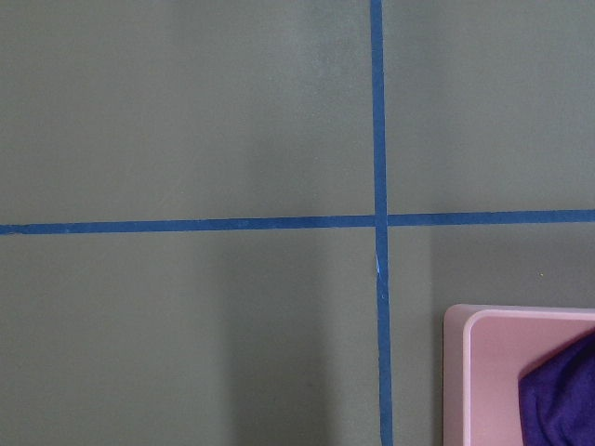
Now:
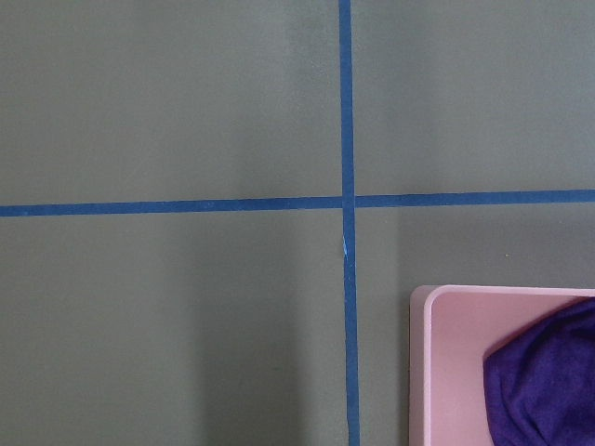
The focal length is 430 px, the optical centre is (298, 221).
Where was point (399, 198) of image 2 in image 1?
[432, 217]
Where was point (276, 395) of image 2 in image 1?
[310, 411]
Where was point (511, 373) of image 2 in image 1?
[547, 394]
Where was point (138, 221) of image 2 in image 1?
[175, 239]
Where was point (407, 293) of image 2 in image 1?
[441, 311]
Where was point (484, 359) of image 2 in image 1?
[519, 379]
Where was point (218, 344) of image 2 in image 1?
[253, 359]
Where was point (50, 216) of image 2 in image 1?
[91, 233]
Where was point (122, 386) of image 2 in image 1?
[159, 399]
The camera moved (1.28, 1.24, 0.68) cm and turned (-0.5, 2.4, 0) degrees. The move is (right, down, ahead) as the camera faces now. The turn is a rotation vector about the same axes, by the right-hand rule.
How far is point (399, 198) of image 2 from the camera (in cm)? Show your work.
Same point in image 1: (432, 217)
Lens distortion: small
Corrected for the turn = (432, 217) rotated by (0.5, -2.4, 0) degrees = (412, 213)
Disparity in y = 213 - 198 = 15 px
Pixels from centre = 213 - 221 = -8 px
Depth = (focal length × move down - pixels from centre × move ahead) / disparity = (430 × 1.24 - (-8) × 0.68) / 15 = (533.2 - (-5.44)) / 15 = 538.64 / 15 = 35.9 cm
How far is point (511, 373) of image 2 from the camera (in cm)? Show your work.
Same point in image 1: (547, 394)
Lens distortion: small
Corrected for the turn = (547, 394) rotated by (0.5, -2.4, 0) degrees = (523, 386)
Disparity in y = 386 - 373 = 13 px
Pixels from centre = 386 - 221 = 165 px
Depth = (focal length × move down - pixels from centre × move ahead) / disparity = (430 × 1.24 - 165 × 0.68) / 13 = (533.2 - 112.2) / 13 = 421 / 13 = 32.4 cm
